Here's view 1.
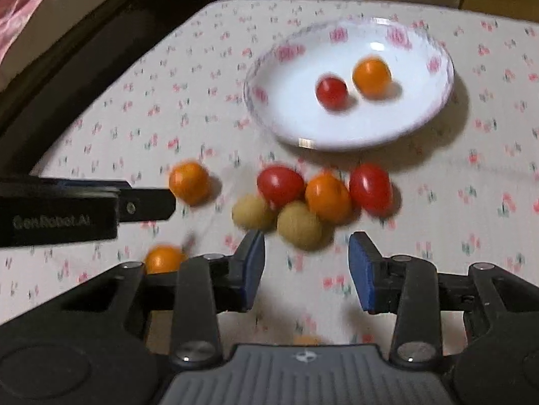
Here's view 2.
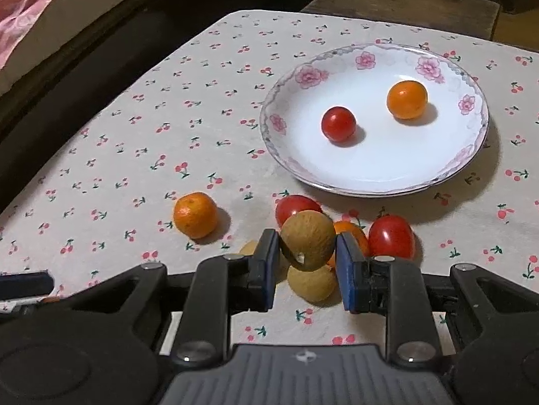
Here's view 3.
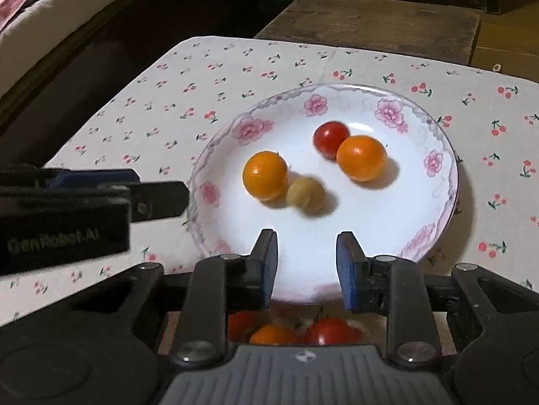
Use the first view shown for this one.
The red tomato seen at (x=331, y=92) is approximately 1.1 inches in width.
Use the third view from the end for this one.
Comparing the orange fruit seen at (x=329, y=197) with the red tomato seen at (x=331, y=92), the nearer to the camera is the orange fruit.
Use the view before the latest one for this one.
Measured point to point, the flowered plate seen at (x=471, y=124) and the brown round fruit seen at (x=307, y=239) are 7.9 inches apart.
